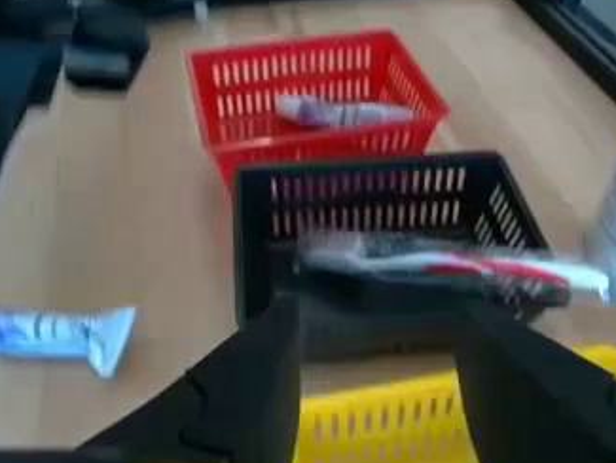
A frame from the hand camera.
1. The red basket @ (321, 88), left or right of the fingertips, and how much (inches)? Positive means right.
-0.6
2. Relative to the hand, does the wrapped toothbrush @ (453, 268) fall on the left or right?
right
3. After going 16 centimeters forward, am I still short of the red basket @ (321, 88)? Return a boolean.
true
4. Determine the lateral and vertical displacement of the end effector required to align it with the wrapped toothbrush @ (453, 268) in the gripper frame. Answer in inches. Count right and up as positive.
2.0, -2.9
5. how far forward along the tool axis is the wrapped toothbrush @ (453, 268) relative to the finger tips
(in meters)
0.181
